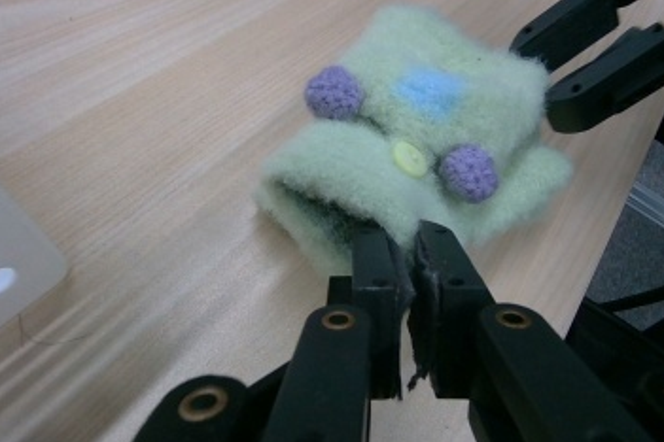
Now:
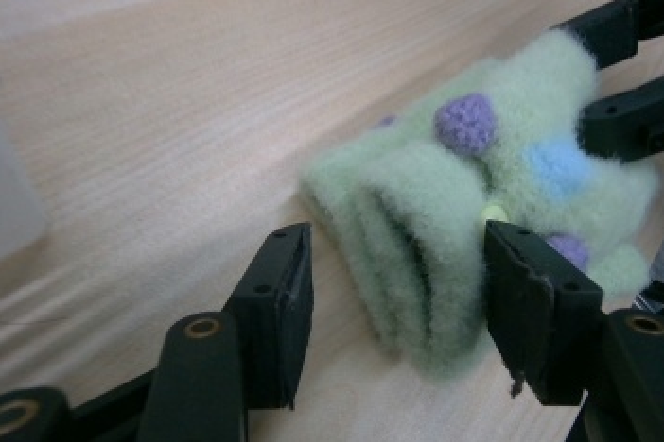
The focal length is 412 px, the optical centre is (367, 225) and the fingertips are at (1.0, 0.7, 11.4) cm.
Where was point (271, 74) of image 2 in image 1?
[227, 120]
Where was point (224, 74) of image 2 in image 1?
[189, 129]
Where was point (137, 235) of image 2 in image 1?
[135, 264]
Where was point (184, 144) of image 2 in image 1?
[164, 190]
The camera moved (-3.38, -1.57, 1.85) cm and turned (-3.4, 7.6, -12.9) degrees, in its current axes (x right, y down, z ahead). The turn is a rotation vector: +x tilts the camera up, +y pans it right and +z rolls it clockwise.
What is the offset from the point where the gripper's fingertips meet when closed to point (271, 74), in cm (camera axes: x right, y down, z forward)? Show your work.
In image 1: (227, 120)
Lens distortion: small
Without the rotation = (227, 120) rotated by (3.4, -7.6, 12.9) degrees = (192, 50)
Disparity in x = 192 - 271 = -79 px
Pixels from centre = 192 - 367 = -175 px
Depth = (focal length * move right - pixels from centre * move ahead) / disparity = (412 * (-3.38) - (-175) * 1.85) / (-79) = (-1392.56 - (-323.75)) / (-79) = -1068.81 / (-79) = 13.5 cm
Right of the camera = (x - centre x) * depth / focal length = (271 - 367) * 13.5 / 412 = -3.1 cm
Down from the camera = (y - centre y) * depth / focal length = (74 - 225) * 13.5 / 412 = -4.9 cm
Offset = (right, down, depth) - fingertips = (-3.1, -4.9, 13.5) - (1.0, 0.7, 11.4) = (-4.1, -5.6, 2.1) cm
Between the fingers? no
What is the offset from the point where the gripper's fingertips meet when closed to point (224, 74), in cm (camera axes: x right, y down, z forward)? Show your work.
In image 1: (189, 129)
Lens distortion: small
Without the rotation = (189, 129) rotated by (3.4, -7.6, 12.9) degrees = (148, 48)
Disparity in x = 148 - 224 = -76 px
Pixels from centre = 148 - 367 = -219 px
Depth = (focal length * move right - pixels from centre * move ahead) / disparity = (412 * (-3.38) - (-219) * 1.85) / (-76) = (-1392.56 - (-405.15)) / (-76) = -987.41 / (-76) = 13.0 cm
Right of the camera = (x - centre x) * depth / focal length = (224 - 367) * 13.0 / 412 = -4.5 cm
Down from the camera = (y - centre y) * depth / focal length = (74 - 225) * 13.0 / 412 = -4.8 cm
Offset = (right, down, depth) - fingertips = (-4.5, -4.8, 13.0) - (1.0, 0.7, 11.4) = (-5.5, -5.5, 1.6) cm
Between the fingers? no
